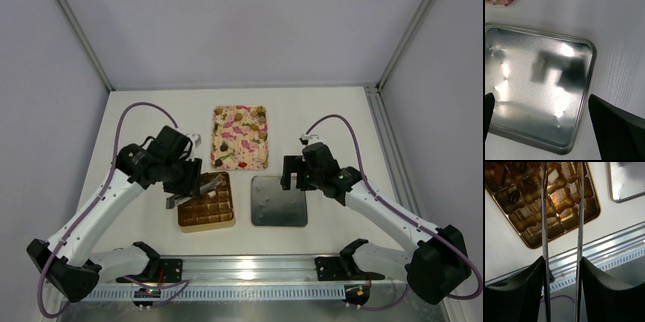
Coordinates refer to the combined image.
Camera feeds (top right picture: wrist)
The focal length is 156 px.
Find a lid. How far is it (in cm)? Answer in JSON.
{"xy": [535, 83], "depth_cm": 24.9}
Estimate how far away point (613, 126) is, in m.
0.098
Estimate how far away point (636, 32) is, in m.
0.203
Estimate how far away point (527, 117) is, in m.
0.265
